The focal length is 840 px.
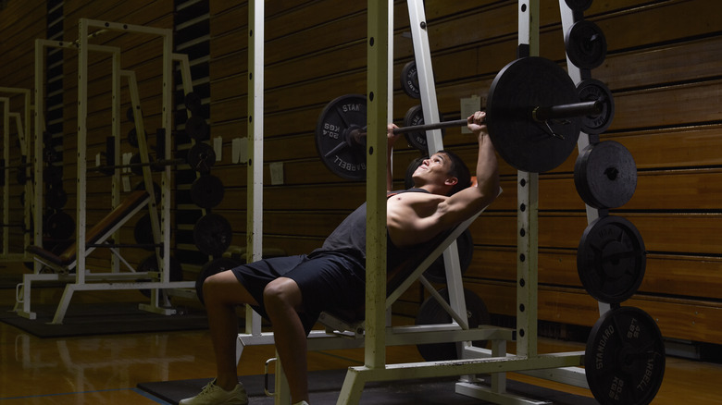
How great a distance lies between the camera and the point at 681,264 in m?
3.67

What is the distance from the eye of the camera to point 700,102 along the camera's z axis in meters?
3.59

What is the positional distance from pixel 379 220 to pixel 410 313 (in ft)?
9.38

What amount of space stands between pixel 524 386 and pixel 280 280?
1.16 metres

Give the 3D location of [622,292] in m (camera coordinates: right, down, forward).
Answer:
(0.83, 0.29, 2.67)

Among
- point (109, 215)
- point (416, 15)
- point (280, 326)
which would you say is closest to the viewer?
point (280, 326)

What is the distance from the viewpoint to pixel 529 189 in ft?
8.46

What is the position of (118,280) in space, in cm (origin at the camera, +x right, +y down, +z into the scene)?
(-177, 57, 615)

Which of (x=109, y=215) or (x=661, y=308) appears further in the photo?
(x=109, y=215)

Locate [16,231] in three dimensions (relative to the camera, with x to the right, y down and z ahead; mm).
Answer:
(-4693, 397, 11492)

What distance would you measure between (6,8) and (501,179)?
9878 millimetres

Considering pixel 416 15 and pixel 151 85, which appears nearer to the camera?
pixel 416 15

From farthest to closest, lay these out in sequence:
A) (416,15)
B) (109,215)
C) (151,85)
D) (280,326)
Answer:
1. (151,85)
2. (109,215)
3. (416,15)
4. (280,326)

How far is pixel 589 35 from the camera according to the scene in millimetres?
2732

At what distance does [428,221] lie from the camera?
270 centimetres

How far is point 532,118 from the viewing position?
241 cm

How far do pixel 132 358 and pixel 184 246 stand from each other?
143 inches

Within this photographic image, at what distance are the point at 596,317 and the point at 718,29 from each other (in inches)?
55.3

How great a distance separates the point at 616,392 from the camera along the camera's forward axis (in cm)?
262

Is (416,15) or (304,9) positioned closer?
(416,15)

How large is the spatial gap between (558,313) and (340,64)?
2266 millimetres

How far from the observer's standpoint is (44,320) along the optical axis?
494 centimetres

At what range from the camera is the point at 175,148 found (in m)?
7.40
